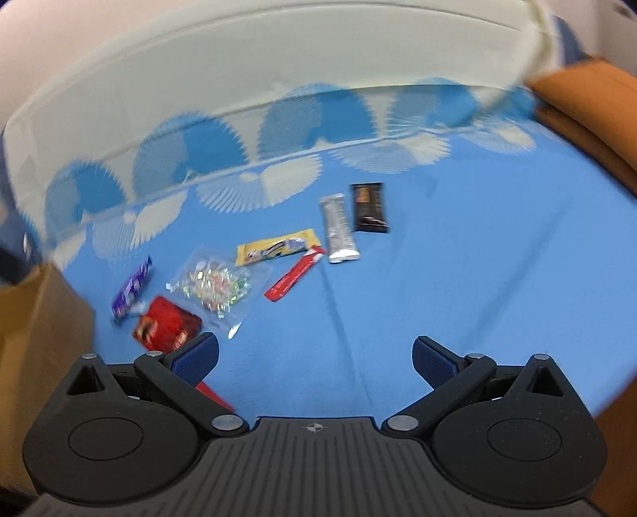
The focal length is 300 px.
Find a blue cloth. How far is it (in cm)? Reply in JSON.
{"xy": [458, 278], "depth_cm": 34.9}
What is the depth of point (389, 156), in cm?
58.4
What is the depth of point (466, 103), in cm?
61.3
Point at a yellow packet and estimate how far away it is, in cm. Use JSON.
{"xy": [277, 247], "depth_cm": 42.8}
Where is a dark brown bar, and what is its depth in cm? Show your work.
Location: (369, 208)
Endpoints: (353, 209), (383, 207)
Span in pixels = √((383 - 353)² + (209 - 207)²) = 30 px
Real span ≈ 4.7 cm
Distance = focal length × real span / span in pixels = 300 × 4.7 / 30 = 47.0 cm
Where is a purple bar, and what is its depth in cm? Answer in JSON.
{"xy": [131, 288], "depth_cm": 40.4}
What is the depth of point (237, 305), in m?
0.381
